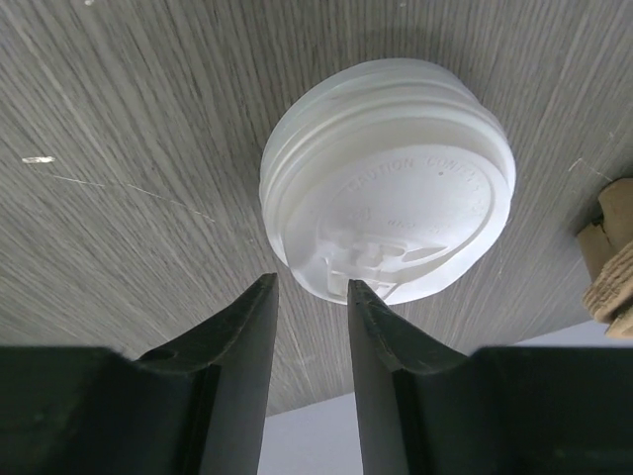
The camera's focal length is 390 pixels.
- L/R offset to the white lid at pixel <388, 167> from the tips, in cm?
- 2.3 centimetres right.
